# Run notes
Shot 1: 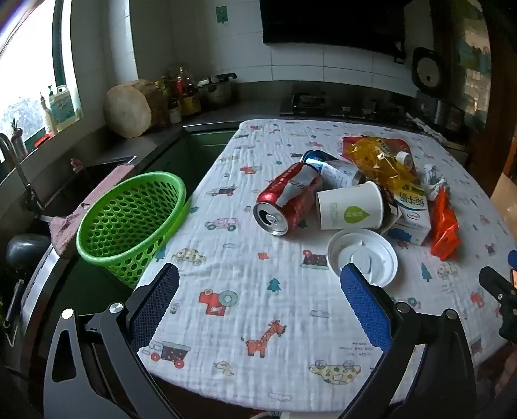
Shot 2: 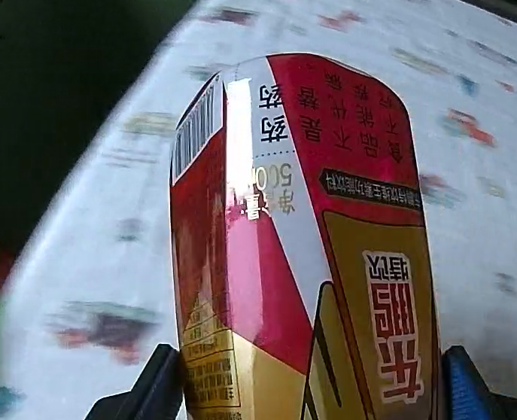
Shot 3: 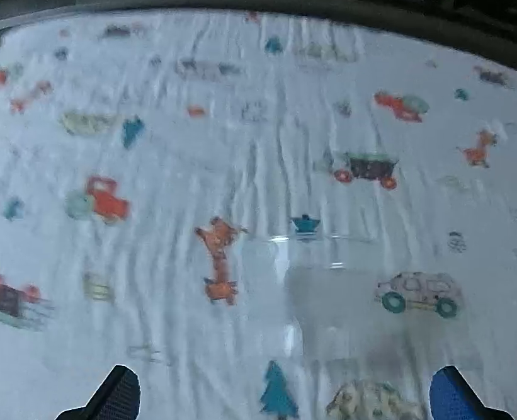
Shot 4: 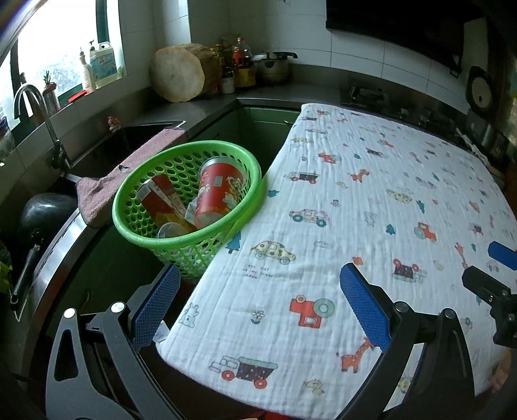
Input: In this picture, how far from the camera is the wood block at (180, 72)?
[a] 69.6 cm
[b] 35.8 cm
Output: [a] 69.6 cm
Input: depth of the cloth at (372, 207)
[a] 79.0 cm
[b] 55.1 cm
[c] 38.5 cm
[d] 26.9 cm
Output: [d] 26.9 cm
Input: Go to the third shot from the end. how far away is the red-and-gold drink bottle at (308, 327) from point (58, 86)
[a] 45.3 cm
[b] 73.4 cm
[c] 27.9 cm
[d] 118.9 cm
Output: [b] 73.4 cm
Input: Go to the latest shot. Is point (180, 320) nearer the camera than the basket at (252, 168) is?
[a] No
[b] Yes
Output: [b] Yes
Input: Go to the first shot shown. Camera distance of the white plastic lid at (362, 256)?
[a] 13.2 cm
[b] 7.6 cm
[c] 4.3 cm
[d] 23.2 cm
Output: [d] 23.2 cm
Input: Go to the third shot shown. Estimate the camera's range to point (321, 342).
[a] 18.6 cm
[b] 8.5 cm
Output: [a] 18.6 cm
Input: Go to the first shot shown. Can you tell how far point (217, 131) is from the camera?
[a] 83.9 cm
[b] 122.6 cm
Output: [a] 83.9 cm
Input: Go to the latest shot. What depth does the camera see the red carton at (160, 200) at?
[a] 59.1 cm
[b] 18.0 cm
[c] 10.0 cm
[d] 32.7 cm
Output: [d] 32.7 cm
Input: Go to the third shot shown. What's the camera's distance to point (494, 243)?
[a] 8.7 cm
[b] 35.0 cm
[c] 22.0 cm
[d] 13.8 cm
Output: [c] 22.0 cm
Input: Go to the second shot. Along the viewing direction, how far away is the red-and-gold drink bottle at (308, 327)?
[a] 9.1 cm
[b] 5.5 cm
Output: [a] 9.1 cm
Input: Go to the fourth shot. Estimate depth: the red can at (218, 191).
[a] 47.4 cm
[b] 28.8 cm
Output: [b] 28.8 cm
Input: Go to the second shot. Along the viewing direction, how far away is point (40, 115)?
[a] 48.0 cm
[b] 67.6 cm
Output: [b] 67.6 cm
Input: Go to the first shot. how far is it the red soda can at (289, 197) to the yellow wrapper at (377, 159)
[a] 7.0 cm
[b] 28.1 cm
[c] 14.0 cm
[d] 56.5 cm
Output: [c] 14.0 cm
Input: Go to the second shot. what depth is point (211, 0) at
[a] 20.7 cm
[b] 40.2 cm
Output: [b] 40.2 cm
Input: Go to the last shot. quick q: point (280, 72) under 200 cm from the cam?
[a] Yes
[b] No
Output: [a] Yes
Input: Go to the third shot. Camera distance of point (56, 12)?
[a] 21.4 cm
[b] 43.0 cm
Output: [b] 43.0 cm
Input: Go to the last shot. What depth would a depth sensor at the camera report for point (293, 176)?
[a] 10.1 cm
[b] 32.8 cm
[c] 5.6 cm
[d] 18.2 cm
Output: [b] 32.8 cm
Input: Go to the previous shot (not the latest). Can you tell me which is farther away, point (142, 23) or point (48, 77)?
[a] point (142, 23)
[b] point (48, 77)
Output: [a] point (142, 23)
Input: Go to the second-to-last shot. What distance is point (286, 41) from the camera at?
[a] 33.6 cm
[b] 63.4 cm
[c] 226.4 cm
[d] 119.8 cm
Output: [a] 33.6 cm
